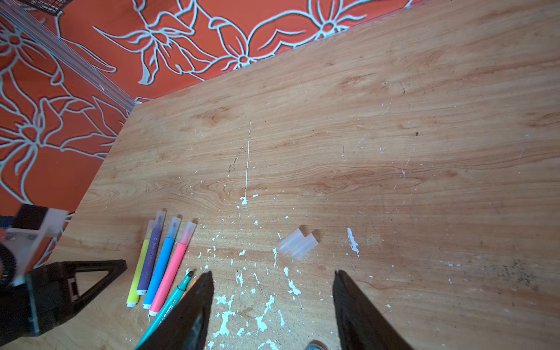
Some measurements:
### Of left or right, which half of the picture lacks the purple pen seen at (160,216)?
Right

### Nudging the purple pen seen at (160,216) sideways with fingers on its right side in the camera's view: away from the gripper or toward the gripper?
Away from the gripper

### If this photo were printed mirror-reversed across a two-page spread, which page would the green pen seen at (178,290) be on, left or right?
Right

